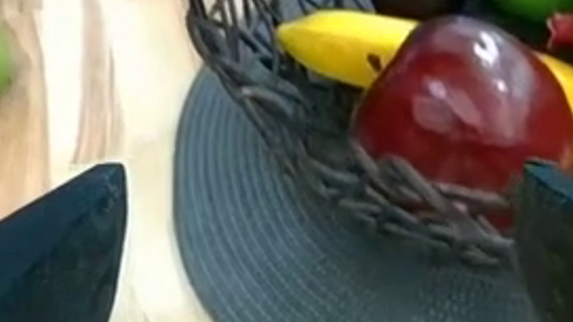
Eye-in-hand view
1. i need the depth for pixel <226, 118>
~377 mm
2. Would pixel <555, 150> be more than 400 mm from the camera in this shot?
No
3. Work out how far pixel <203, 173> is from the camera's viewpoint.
~354 mm
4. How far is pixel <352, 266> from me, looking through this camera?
~305 mm
